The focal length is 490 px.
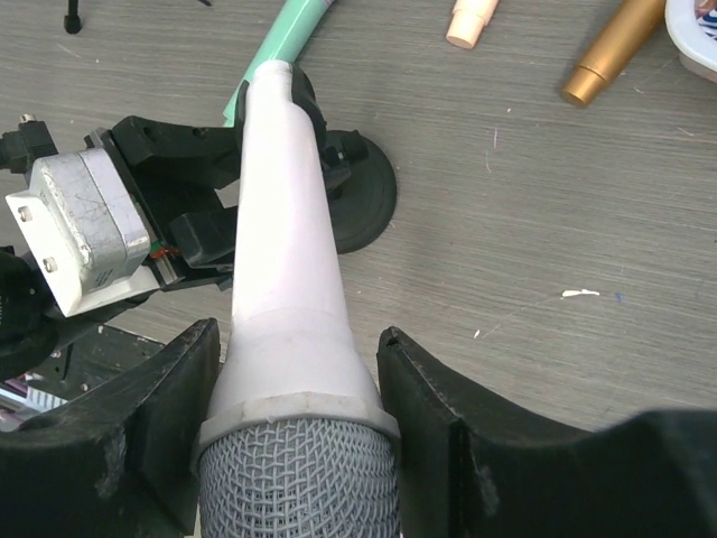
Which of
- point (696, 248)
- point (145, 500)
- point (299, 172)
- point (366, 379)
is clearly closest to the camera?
point (145, 500)

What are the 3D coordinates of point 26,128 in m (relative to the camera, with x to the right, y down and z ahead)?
(-0.115, -0.049, 0.157)

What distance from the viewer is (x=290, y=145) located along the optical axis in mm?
195

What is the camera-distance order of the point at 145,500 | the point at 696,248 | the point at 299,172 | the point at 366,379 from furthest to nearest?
the point at 696,248
the point at 299,172
the point at 366,379
the point at 145,500

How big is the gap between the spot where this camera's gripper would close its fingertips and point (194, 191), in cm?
13.7

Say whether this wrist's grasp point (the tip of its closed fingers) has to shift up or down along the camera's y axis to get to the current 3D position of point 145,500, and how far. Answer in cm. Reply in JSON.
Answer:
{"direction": "down", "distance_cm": 2.0}

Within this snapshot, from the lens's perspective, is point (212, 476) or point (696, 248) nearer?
point (212, 476)

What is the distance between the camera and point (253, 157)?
7.51 inches

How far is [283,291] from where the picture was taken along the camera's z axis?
0.439 feet

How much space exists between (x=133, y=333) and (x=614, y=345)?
1.534ft

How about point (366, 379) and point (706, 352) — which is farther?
point (706, 352)

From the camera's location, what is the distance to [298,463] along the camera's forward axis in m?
0.088

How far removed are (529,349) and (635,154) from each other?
0.178 meters

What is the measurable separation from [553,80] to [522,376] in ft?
0.821

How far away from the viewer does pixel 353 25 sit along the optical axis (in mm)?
447

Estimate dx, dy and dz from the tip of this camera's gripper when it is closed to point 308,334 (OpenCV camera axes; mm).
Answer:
(6, -4, -29)

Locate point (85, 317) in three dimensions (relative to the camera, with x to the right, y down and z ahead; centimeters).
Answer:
(-14.4, 2.6, 24.2)

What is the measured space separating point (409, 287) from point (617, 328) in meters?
0.172

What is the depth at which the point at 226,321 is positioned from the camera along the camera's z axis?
489 millimetres

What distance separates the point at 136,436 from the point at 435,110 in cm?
41.3

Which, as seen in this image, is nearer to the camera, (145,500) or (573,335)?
(145,500)

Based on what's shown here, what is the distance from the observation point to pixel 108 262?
165 mm

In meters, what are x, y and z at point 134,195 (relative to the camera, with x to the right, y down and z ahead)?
(-0.099, -0.032, 0.205)

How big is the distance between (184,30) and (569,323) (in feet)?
1.514

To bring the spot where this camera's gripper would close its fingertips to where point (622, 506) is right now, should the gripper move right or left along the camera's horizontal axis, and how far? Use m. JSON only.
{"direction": "right", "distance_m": 0.041}

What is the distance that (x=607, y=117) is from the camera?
412 millimetres

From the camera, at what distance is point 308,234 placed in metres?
0.156
